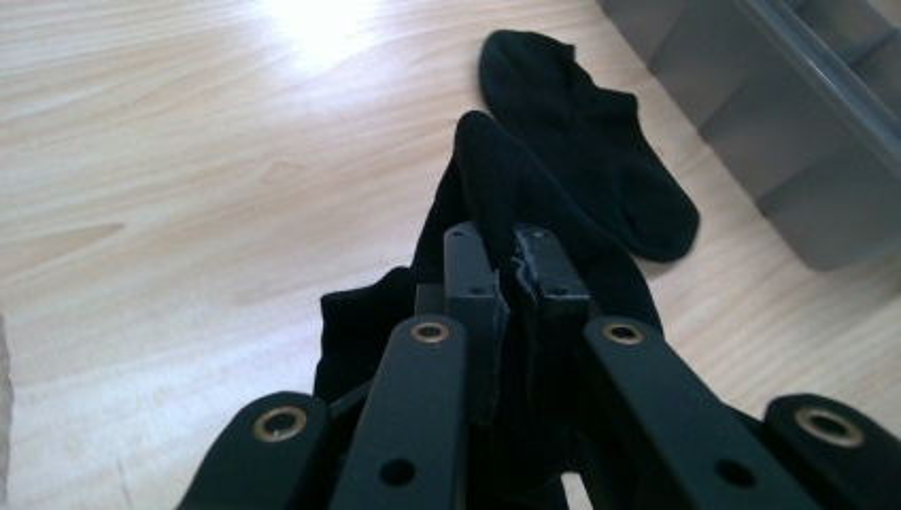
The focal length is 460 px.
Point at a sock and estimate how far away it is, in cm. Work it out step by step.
Pixel: (570, 120)
Endpoints: (494, 32), (691, 240)
Size in the image = sqrt((691 - 494)^2 + (240 - 32)^2) = 286 px
True size: about 17.2 cm
Depth = focal length * true size / size in the image = 460 * 17.2 / 286 = 27.7 cm
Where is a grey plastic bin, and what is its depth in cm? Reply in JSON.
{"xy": [776, 71], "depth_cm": 24.3}
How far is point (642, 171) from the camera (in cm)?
26.1
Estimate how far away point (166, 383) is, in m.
0.183
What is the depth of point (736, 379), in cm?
23.3
